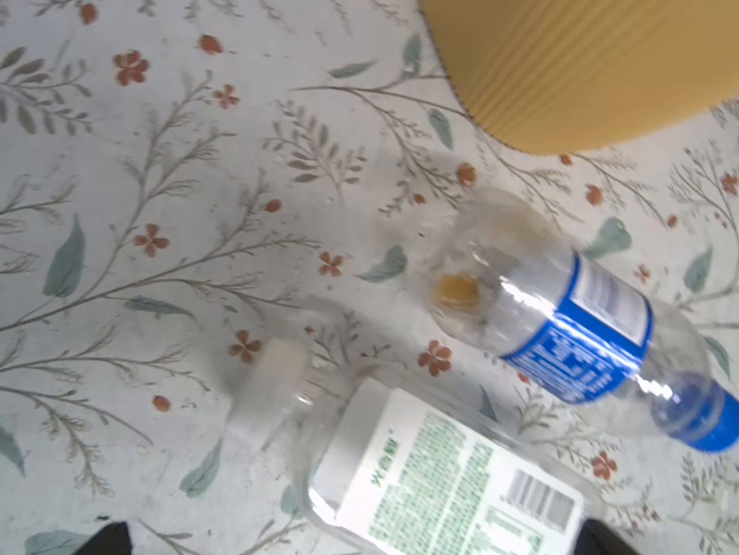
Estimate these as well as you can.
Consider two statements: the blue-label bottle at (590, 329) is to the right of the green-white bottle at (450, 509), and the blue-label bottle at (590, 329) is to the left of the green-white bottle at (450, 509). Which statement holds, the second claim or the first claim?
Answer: The first claim
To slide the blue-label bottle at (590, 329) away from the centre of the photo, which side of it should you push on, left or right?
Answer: Left
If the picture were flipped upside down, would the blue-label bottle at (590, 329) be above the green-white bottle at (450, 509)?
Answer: No
